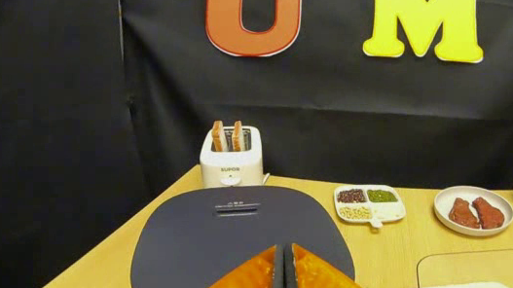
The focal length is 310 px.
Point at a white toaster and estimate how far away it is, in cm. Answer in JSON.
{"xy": [231, 166], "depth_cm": 54.6}
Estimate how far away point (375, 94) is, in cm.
82.5
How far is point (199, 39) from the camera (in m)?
0.843
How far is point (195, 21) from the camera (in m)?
0.836
